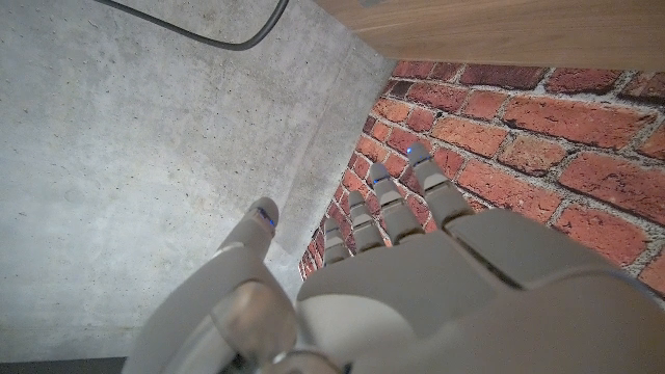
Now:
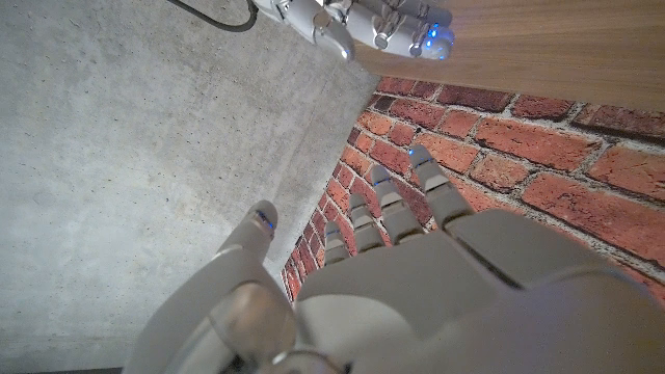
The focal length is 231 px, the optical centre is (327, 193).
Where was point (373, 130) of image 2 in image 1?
[390, 117]
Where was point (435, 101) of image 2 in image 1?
[457, 82]
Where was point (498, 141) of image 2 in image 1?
[530, 121]
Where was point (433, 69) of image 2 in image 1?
[455, 47]
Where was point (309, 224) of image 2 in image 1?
[325, 217]
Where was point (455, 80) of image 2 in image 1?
[480, 58]
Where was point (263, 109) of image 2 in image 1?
[276, 101]
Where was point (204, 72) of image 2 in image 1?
[217, 66]
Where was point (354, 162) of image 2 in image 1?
[371, 152]
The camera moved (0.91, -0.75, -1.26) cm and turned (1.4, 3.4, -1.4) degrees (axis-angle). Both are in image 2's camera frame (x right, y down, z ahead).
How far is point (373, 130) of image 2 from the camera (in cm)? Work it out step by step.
In image 1: (390, 117)
Lens distortion: small
Corrected for the turn = (390, 117) rotated by (-1.4, -3.4, 1.4) degrees = (377, 126)
Parallax in x = 377 - 373 = 4 px, too small to triangulate
Estimated depth ~ 81.3 cm
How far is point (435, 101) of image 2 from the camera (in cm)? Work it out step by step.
In image 1: (457, 82)
Lens distortion: small, but non-square pixels can throw off triangulation
Estimated depth ~ 62.7 cm
